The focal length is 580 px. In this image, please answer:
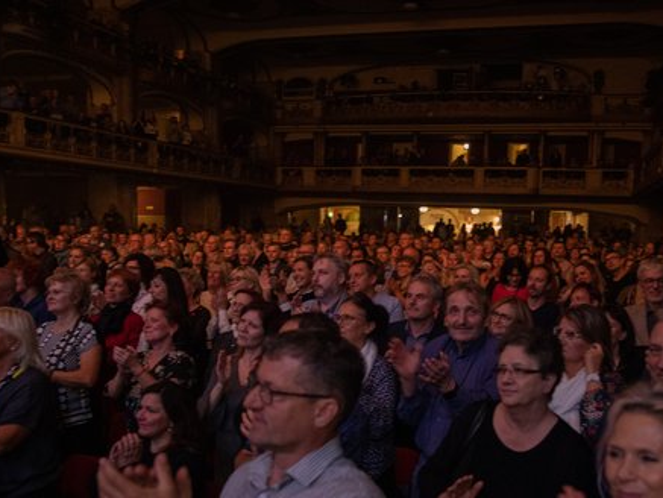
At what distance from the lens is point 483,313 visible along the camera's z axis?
3195 mm

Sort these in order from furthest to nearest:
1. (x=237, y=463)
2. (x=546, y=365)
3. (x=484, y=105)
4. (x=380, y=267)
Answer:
(x=484, y=105), (x=380, y=267), (x=237, y=463), (x=546, y=365)

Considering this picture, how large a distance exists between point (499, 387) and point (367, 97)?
935 inches

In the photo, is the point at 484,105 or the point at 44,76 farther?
the point at 484,105

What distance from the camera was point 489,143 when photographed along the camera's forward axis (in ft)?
77.8

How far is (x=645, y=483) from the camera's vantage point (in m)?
1.56

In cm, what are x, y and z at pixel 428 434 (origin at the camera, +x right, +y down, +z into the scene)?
(47, 90, 279)

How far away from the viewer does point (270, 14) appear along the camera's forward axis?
76.9ft

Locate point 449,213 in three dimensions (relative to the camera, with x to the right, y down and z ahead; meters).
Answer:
(5.14, -1.55, 24.98)

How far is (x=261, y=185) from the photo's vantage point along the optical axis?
2395 centimetres

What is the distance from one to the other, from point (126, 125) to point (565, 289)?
1398 centimetres

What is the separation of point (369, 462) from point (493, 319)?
1.24m

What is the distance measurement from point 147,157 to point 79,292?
1447cm

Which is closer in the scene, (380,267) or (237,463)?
(237,463)

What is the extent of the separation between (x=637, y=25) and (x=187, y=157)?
1638cm

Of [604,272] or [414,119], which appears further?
[414,119]

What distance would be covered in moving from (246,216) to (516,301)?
23.3 m

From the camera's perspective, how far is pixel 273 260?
26.6 ft

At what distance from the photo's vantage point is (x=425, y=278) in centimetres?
380

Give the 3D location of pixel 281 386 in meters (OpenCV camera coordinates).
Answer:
(-0.14, 0.39, 1.69)

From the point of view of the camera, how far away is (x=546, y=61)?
80.4 ft

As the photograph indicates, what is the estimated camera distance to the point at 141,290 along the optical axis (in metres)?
5.74

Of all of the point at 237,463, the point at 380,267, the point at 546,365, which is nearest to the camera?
the point at 546,365
